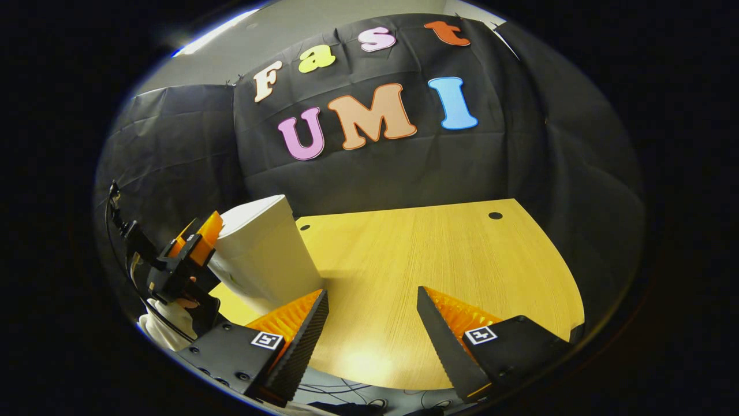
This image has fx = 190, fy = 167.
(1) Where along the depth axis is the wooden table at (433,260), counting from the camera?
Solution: approx. 47.6 cm
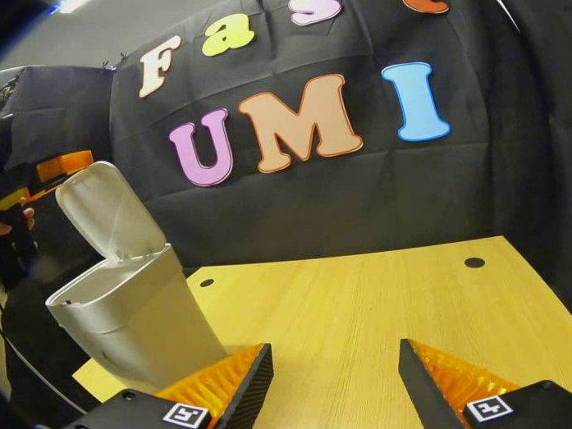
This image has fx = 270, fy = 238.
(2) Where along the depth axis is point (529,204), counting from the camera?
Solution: approx. 60.6 cm
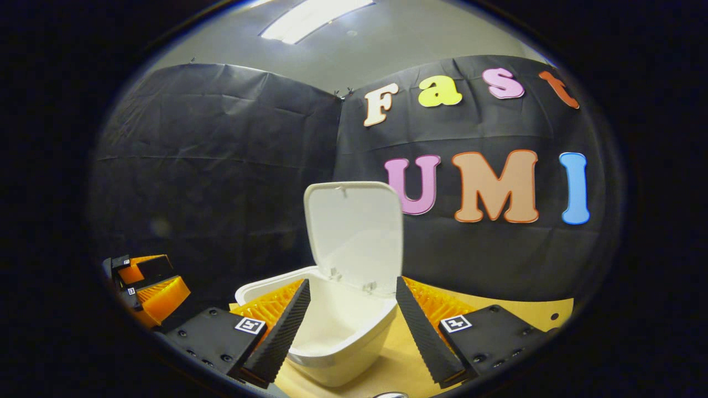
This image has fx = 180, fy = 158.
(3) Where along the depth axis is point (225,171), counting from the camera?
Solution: approx. 87.7 cm
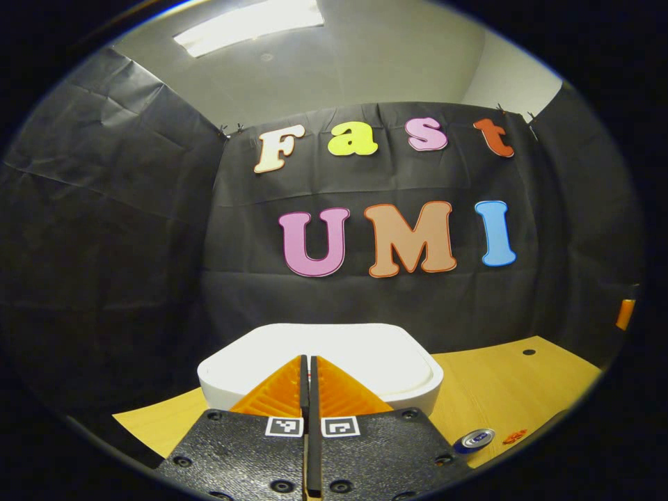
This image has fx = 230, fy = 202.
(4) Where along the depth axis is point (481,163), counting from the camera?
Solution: approx. 72.2 cm
